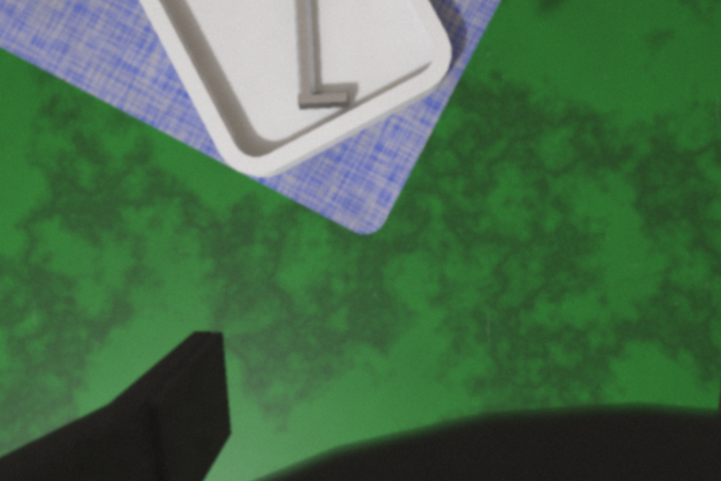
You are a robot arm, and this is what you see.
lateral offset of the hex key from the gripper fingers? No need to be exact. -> Looks like 0.06 meters to the left.
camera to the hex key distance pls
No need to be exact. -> Depth: 0.24 meters.
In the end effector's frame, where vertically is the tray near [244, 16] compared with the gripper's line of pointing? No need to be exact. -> 0.10 meters up relative to the gripper axis.
